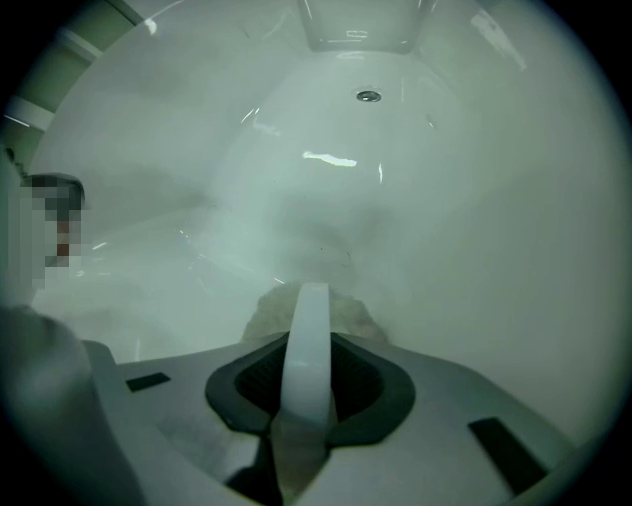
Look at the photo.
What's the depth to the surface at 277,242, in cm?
~26.4 cm
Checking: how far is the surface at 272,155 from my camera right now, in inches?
~12.1 in
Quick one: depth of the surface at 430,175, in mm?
~200 mm
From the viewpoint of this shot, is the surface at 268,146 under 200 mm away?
no
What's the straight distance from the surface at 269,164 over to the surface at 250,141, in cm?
~12.4 cm
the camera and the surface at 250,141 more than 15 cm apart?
yes
